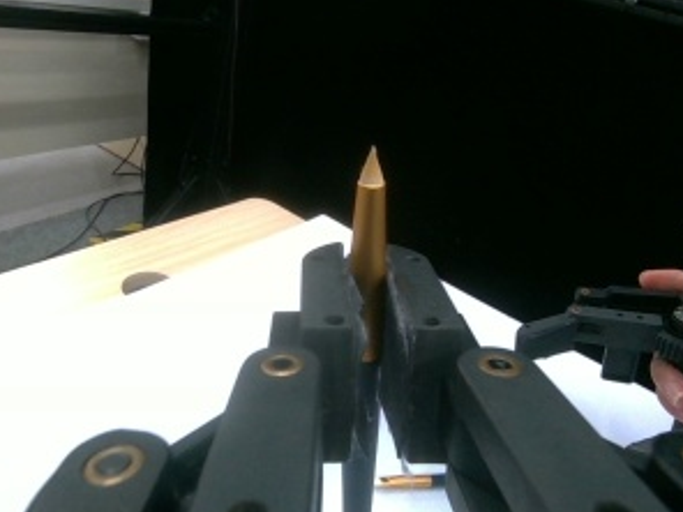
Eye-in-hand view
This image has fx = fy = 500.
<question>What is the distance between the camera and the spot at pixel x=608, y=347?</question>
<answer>30.5 centimetres</answer>
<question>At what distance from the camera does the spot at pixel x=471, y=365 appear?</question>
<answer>7.2 centimetres</answer>
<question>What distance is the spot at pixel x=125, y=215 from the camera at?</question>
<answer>181.2 centimetres</answer>
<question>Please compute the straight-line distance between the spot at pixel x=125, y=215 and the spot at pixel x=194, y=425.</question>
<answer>167.2 centimetres</answer>
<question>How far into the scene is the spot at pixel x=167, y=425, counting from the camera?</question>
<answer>31.3 centimetres</answer>
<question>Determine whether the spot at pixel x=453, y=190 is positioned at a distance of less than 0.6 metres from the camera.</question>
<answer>nope</answer>
